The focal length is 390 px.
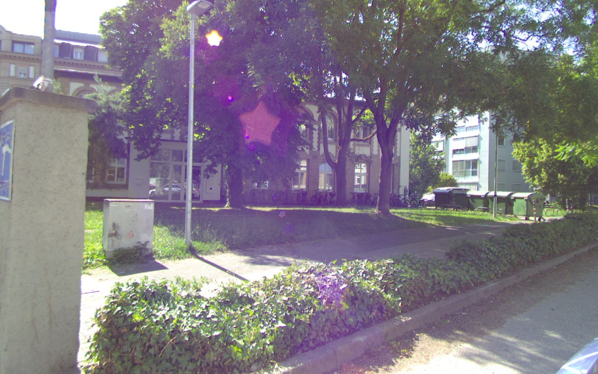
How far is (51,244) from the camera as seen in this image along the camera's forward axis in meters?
6.62

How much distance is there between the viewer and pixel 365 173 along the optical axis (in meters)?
30.3

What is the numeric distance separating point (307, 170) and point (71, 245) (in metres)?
22.7

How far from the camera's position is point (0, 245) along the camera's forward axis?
6.37m

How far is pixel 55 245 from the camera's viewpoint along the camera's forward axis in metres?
6.59

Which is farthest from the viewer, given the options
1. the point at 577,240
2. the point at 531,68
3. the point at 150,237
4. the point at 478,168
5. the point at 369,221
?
the point at 478,168

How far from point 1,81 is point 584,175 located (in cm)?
6164

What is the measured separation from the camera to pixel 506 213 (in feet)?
70.4

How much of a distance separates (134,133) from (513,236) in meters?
15.7

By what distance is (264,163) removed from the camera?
13.8m

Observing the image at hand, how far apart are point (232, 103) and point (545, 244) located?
8.26 m

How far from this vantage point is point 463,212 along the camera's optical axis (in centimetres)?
2127

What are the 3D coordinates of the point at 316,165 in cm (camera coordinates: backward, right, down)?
(-2875, 127, -152)

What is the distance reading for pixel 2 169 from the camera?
35713mm

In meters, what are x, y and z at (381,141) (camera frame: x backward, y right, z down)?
(-15.05, 3.09, -1.66)

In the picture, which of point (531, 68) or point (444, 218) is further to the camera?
point (444, 218)

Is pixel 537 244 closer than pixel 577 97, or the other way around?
pixel 537 244

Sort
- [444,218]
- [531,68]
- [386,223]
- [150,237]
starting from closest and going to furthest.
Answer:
[150,237]
[531,68]
[386,223]
[444,218]

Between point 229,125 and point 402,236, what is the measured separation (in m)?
7.31

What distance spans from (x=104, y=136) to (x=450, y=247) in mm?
15102

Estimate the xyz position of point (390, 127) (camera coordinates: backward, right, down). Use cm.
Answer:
(-1589, 363, -232)

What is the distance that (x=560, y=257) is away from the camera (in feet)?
28.1

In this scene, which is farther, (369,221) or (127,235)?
(369,221)
